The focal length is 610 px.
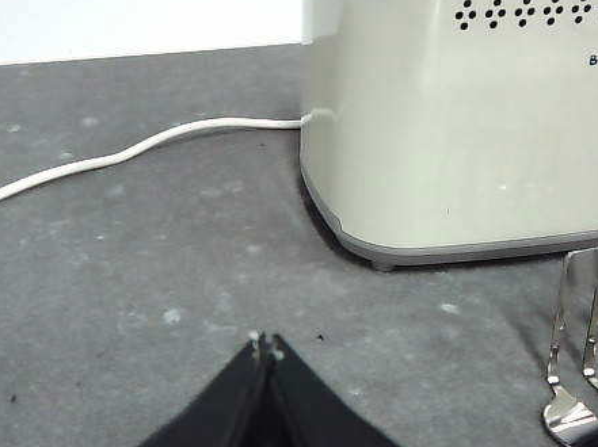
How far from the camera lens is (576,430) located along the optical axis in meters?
0.263

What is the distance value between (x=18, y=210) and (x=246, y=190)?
15.8cm

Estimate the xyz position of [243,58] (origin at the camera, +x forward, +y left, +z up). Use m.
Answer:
(0.716, 0.065, 0.192)

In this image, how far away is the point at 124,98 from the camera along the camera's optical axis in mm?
608

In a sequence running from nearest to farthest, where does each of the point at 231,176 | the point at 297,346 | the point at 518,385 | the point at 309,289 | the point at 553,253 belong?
the point at 518,385 → the point at 297,346 → the point at 309,289 → the point at 553,253 → the point at 231,176

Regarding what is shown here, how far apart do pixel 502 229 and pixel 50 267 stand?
26.0cm

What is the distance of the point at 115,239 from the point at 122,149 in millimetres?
140

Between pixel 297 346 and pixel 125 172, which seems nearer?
pixel 297 346

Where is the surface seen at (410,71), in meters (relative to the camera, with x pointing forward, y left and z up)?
(0.288, -0.051, 0.070)

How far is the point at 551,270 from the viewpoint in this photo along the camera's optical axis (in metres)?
0.362

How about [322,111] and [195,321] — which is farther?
[322,111]

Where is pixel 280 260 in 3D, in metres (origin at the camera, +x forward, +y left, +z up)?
(0.369, 0.011, -0.022)

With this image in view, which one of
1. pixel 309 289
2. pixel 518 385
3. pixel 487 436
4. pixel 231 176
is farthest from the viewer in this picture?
pixel 231 176

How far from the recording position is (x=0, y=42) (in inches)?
27.83

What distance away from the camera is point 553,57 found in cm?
29.1

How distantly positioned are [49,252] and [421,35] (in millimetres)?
251

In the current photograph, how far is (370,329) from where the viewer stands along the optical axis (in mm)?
317

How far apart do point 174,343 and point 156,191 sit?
16.4cm

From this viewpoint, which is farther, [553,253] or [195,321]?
[553,253]

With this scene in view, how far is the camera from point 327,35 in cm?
32.4

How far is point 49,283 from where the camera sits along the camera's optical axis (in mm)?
347

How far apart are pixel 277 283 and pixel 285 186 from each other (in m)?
0.117

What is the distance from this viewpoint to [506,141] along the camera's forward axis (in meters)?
0.311
